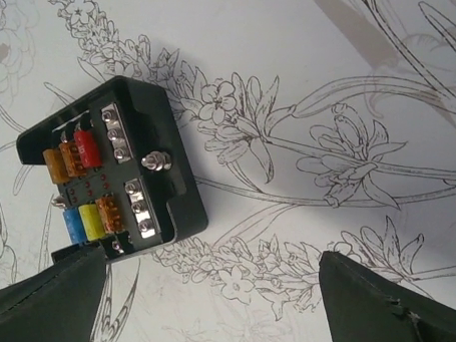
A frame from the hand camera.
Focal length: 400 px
the fuse box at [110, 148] offset from the fingertips along pointing direction ... 7cm
the flower-printed white table cover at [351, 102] offset from the fingertips along pointing direction ... 7cm
the fuse box L/R of the gripper ... left
